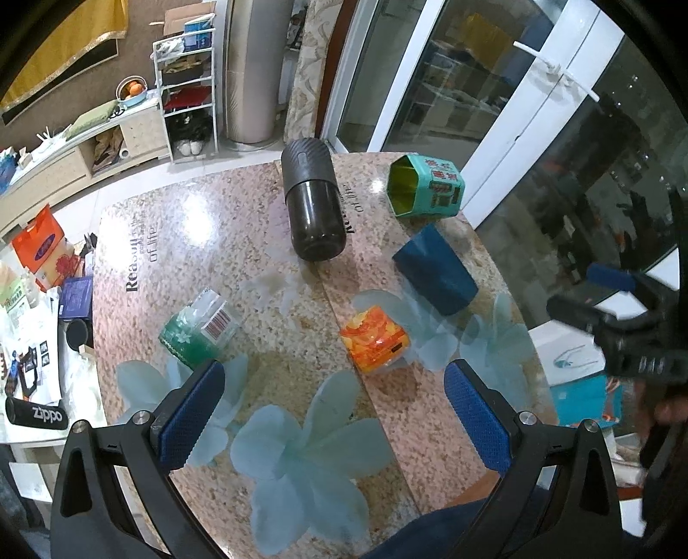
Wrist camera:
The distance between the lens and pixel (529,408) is 324 mm.
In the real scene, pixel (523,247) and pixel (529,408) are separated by 985 mm, point to point.
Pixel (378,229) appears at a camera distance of 403 mm.
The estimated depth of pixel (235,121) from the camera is 1327 mm.
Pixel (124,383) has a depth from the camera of 222 mm.
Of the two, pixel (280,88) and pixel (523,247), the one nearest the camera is pixel (523,247).
